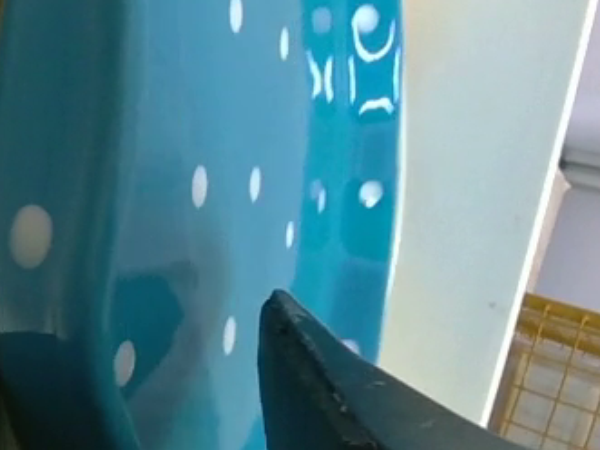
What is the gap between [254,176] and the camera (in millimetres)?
164

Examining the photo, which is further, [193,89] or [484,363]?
[484,363]

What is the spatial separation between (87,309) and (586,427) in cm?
25.7

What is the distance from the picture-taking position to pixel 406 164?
0.269 metres

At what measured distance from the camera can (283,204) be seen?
183 mm

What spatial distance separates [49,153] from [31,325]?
21 millimetres

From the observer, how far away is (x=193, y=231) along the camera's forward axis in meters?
0.135

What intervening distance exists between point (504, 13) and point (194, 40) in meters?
0.150

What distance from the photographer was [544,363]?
31.2 cm

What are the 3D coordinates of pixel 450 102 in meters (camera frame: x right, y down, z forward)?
(0.046, -0.039, 0.263)

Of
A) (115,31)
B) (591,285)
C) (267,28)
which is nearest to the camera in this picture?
(115,31)

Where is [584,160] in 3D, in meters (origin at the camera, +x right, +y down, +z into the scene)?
(0.257, -0.060, 0.788)

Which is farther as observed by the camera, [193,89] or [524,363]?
[524,363]

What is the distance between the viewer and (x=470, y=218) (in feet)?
0.872

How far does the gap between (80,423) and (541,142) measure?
7.81 inches

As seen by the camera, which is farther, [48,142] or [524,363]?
[524,363]

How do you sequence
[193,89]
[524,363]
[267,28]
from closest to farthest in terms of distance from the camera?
[193,89], [267,28], [524,363]

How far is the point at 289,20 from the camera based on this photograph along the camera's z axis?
0.598 ft

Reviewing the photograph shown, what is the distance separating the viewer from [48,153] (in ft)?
0.277

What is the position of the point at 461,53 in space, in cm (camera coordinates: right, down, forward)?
(4.9, -5.4, 25.9)

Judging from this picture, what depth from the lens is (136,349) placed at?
0.386 feet

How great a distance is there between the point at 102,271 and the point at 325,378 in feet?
0.105

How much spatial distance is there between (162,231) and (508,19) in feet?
0.549
